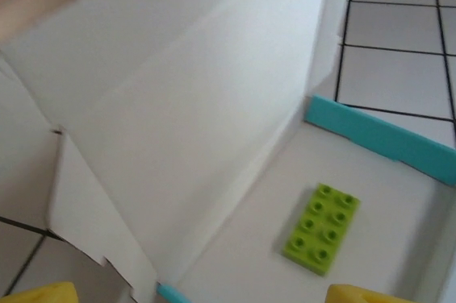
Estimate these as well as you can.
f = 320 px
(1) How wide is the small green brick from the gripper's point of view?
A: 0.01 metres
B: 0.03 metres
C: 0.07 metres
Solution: B
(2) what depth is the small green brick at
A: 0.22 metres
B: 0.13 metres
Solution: A
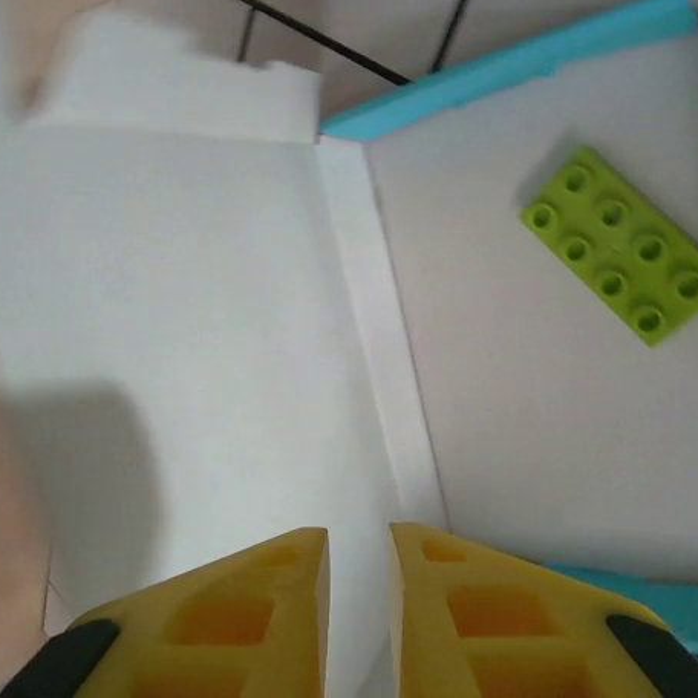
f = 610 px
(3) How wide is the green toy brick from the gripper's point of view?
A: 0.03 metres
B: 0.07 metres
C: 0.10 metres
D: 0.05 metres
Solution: A
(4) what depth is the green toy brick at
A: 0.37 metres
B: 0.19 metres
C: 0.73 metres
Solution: B
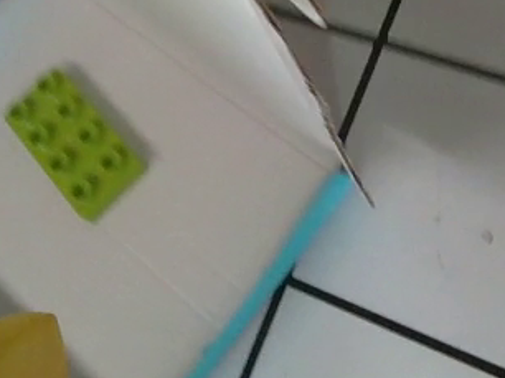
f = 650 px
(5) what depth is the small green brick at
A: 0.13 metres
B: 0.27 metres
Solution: B
